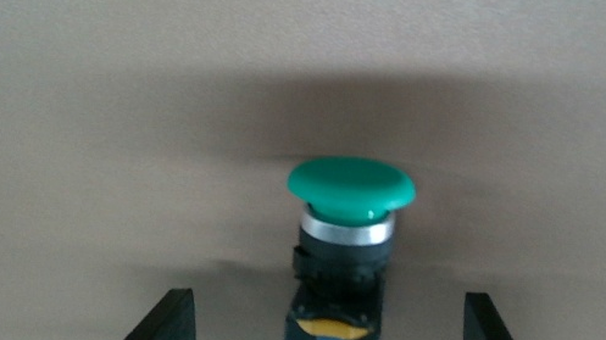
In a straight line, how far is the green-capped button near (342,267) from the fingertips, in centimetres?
3.6
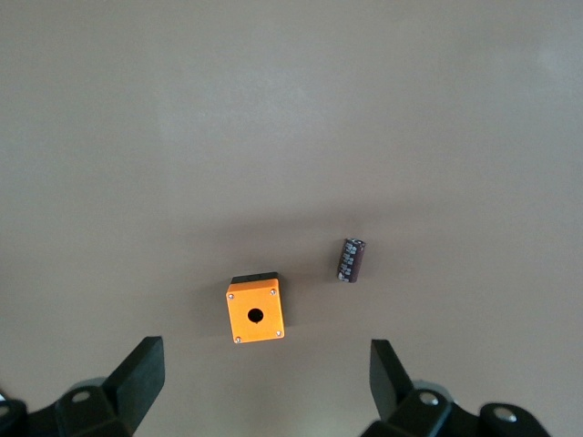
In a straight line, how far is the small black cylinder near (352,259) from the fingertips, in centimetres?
36.8
